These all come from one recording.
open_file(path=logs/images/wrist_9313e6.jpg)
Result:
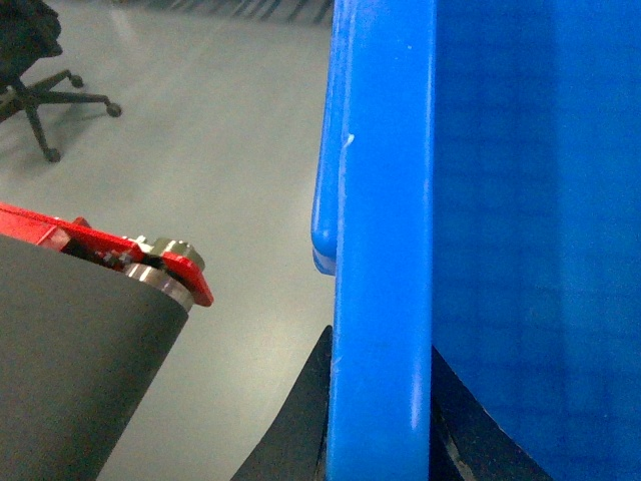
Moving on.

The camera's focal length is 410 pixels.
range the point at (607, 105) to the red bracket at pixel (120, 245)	45.5 centimeters
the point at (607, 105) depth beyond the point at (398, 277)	16.2 centimeters
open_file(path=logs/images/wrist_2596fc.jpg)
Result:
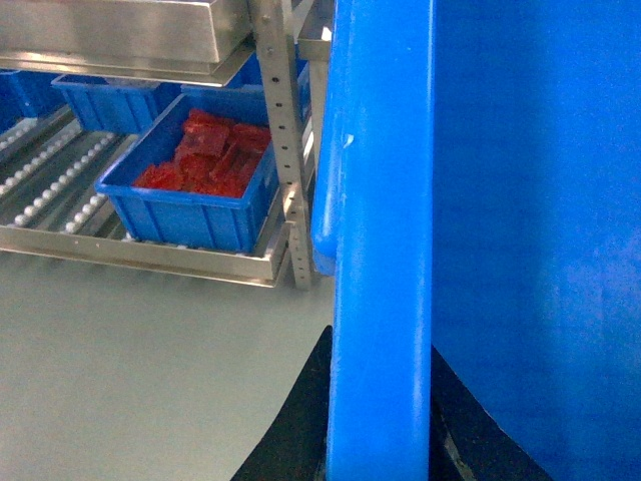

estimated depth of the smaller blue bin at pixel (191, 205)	89.1 centimeters
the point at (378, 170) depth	6.8 centimeters
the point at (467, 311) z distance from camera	21.1 centimeters
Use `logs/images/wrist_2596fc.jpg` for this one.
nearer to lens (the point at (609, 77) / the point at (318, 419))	the point at (318, 419)
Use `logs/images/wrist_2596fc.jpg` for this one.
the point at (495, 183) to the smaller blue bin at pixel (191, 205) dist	77.7 centimeters
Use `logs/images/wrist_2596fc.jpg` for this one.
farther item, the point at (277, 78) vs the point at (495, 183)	the point at (277, 78)
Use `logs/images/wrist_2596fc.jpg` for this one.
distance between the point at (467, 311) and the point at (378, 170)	16.2 centimeters
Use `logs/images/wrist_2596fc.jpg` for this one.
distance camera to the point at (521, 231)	22.1 centimeters
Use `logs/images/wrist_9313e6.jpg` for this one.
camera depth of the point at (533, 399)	20.1 centimeters
